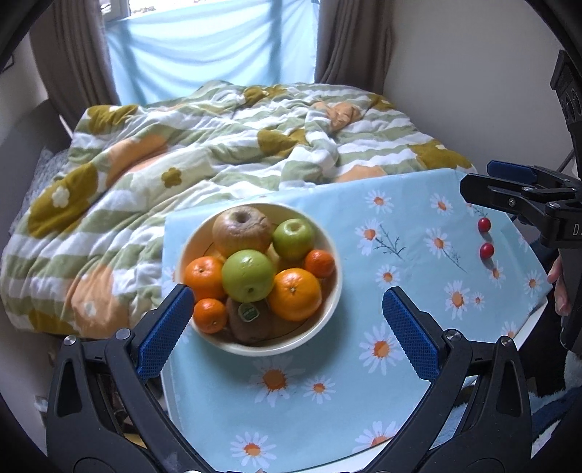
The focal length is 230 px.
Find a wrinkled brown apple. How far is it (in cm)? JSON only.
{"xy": [243, 227], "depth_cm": 24.1}
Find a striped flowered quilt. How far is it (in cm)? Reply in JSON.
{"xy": [320, 142], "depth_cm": 64.8}
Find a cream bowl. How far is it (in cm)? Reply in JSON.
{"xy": [287, 336], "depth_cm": 22.3}
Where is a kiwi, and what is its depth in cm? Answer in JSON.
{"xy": [249, 321], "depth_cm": 20.6}
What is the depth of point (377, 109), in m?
0.951
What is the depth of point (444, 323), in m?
0.238
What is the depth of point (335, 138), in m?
0.809
